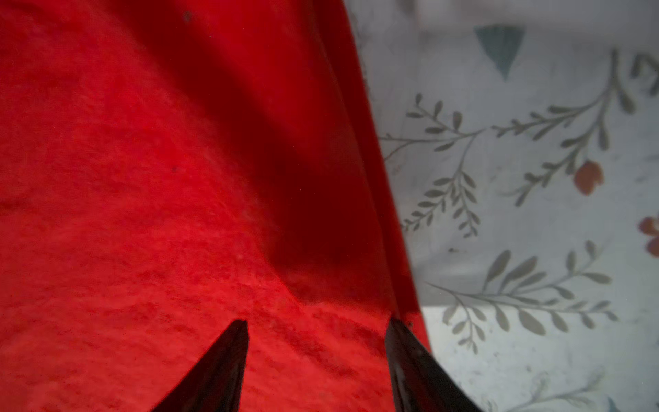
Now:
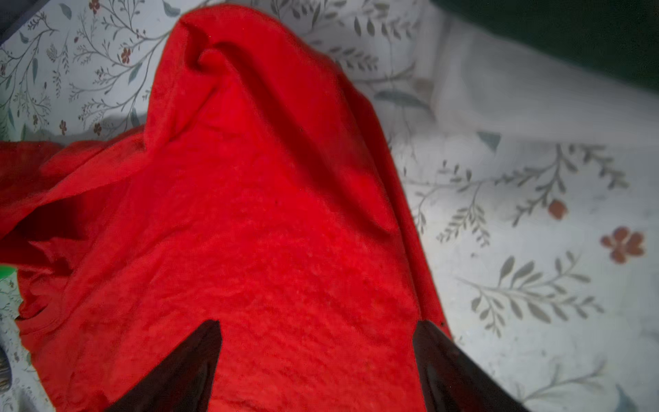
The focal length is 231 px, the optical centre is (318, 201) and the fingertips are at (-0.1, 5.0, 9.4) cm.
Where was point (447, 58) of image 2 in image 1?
out of view
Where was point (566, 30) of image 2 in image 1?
out of view
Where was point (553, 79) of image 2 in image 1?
out of view
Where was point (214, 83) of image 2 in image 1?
out of view
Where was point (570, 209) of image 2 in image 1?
[608, 177]
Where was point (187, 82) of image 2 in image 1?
out of view
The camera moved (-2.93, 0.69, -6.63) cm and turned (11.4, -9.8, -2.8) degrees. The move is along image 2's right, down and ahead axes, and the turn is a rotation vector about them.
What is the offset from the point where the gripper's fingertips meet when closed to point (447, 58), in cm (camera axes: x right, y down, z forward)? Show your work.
Match in image 1: out of view, so can't triangulate
Depth ≈ 12.0 cm
Right of the camera ≈ 6.7 cm
Down from the camera ≈ -6.9 cm
Offset = (right, down, depth) - fingertips = (6.7, -6.9, 12.0) - (-0.1, 5.0, 9.4) = (6.8, -11.9, 2.6) cm
Would the fingertips close on that exact spot? no
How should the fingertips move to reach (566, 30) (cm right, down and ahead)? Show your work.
Match in image 1: out of view, so can't triangulate
Depth ≈ 8.1 cm
Right of the camera ≈ 8.8 cm
Down from the camera ≈ -5.6 cm
Offset = (right, down, depth) - fingertips = (8.8, -5.6, 8.1) - (-0.1, 5.0, 9.4) = (8.9, -10.6, -1.3) cm
Would the fingertips close on that exact spot? no
